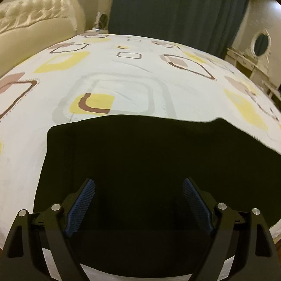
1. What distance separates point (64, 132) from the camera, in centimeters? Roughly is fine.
Around 16 centimeters.
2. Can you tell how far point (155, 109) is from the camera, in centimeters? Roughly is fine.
Around 25 centimeters.
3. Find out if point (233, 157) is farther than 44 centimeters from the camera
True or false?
False.
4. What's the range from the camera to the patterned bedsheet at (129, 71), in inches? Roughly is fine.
Around 14 inches.
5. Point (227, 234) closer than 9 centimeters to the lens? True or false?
True.
